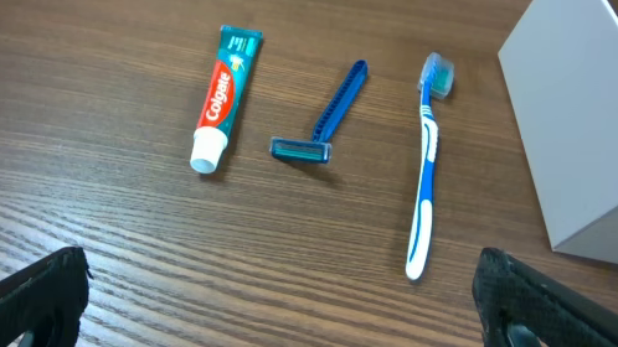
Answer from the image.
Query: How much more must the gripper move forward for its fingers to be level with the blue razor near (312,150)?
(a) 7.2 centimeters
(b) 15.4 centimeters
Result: b
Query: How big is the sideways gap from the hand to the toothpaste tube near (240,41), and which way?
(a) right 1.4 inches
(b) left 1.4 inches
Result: b
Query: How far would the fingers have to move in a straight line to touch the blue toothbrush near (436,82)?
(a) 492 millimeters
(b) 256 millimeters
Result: b
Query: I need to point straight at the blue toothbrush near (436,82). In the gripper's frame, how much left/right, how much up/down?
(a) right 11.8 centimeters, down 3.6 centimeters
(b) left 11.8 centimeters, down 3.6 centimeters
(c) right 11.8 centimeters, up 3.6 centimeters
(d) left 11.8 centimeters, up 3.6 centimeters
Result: a
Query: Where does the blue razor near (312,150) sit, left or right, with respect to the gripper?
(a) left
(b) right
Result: b
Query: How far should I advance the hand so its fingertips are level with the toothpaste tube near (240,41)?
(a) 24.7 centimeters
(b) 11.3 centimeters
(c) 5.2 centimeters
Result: a
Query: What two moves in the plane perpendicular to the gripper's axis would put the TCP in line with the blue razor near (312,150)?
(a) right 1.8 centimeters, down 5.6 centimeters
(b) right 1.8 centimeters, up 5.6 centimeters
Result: a
